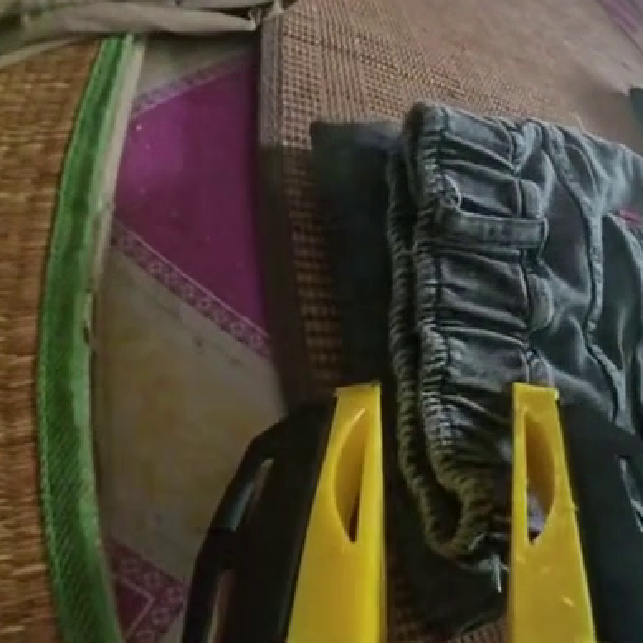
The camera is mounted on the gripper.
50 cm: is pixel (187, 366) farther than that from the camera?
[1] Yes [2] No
[2]
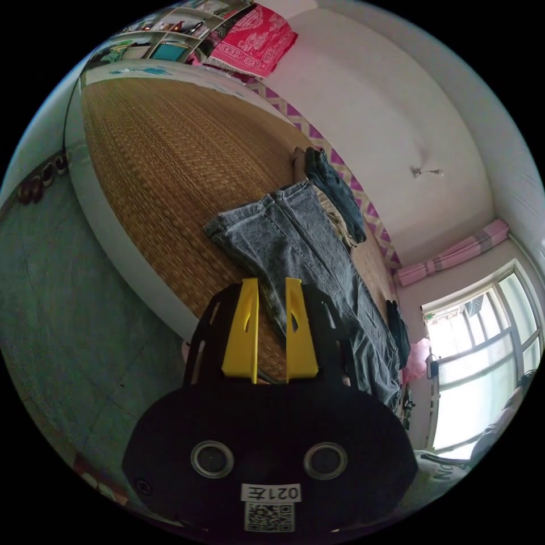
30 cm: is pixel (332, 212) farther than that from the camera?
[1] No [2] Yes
[2]
